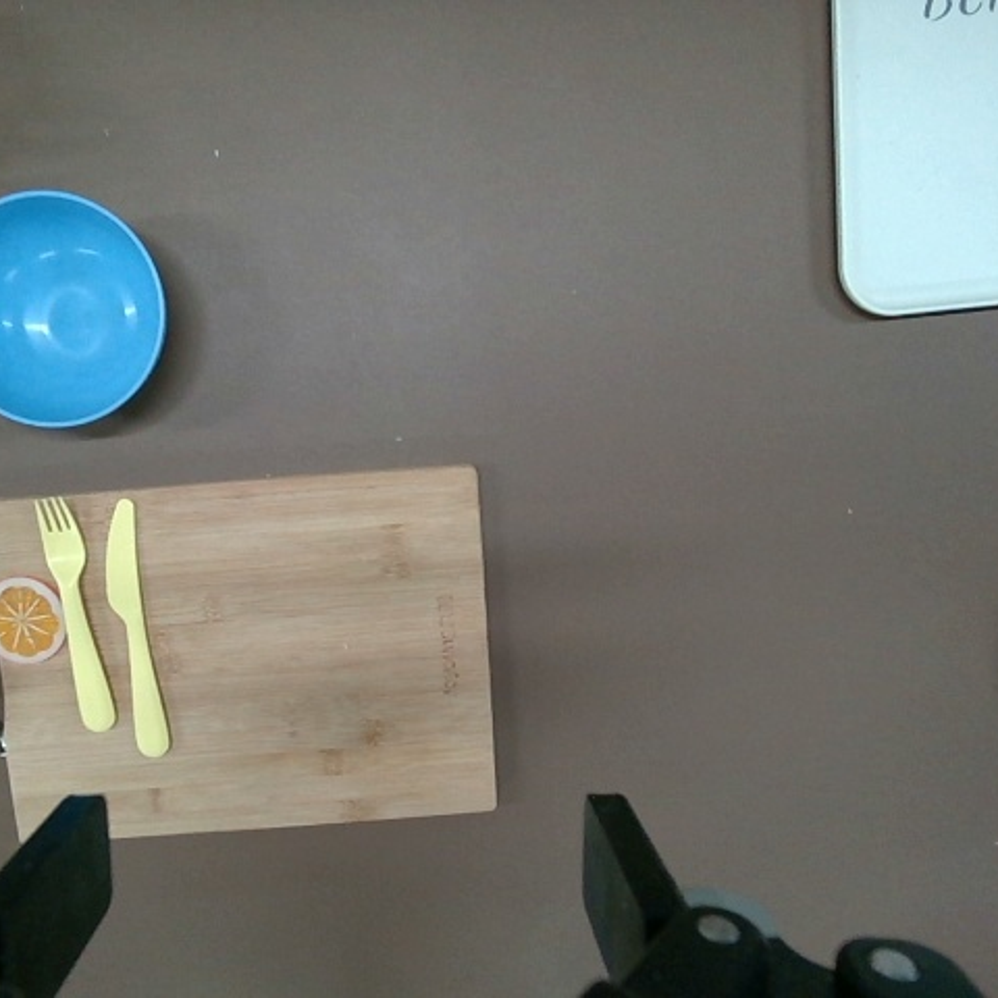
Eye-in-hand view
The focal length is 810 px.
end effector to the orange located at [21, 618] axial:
359 millimeters
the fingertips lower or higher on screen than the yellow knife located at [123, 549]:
lower
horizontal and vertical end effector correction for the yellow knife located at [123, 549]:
170 millimeters left; 4 millimeters up
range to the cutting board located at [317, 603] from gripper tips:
368 millimeters
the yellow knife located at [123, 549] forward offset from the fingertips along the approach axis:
360 millimeters
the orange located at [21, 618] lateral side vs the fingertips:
left
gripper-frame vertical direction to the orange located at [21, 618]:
down
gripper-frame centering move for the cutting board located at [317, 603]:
44 millimeters left; 33 millimeters down
